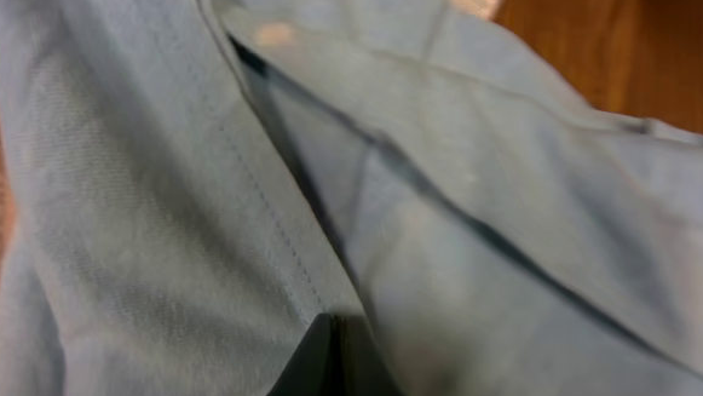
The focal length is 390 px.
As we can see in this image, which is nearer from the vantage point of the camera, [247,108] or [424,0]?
[247,108]

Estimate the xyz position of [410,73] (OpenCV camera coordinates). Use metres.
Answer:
(0.017, -0.035, 0.111)

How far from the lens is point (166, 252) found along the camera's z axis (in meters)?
0.10

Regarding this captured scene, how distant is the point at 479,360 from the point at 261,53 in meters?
0.11

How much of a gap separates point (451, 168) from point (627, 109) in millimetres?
87

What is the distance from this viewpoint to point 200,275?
0.10 metres

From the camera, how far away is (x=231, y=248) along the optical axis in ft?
0.33

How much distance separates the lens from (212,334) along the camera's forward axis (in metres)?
0.10

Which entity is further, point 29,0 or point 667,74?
point 667,74

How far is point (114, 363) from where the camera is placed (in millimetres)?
92

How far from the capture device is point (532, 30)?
143mm

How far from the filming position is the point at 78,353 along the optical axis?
93mm

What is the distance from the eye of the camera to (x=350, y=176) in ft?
0.38

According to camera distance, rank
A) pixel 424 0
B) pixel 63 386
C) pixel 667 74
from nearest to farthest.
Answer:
pixel 63 386 < pixel 424 0 < pixel 667 74

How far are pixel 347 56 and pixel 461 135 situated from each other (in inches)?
1.54

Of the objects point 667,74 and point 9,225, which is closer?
point 9,225

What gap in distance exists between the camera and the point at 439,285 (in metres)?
0.11

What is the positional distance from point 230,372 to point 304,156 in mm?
61

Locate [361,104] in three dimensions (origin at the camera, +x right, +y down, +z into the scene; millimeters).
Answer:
(3, -26, 110)

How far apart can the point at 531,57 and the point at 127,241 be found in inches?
5.43

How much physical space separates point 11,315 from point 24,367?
0.044 ft

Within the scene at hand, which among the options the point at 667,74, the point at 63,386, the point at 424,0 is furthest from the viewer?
the point at 667,74

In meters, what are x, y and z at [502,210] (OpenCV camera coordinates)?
(0.043, 0.003, 0.113)
